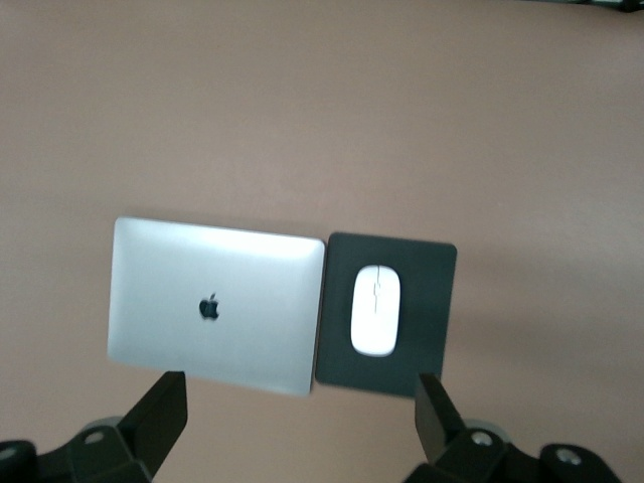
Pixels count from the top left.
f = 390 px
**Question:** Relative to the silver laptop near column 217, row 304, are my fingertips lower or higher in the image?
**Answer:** lower

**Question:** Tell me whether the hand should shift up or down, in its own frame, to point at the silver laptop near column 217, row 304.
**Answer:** down

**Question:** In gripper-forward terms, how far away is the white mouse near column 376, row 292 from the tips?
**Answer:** 331 millimeters

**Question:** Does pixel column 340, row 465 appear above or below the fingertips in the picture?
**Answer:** below

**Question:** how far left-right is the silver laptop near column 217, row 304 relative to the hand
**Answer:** 136 millimeters left

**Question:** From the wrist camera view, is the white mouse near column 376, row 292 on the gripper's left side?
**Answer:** nope

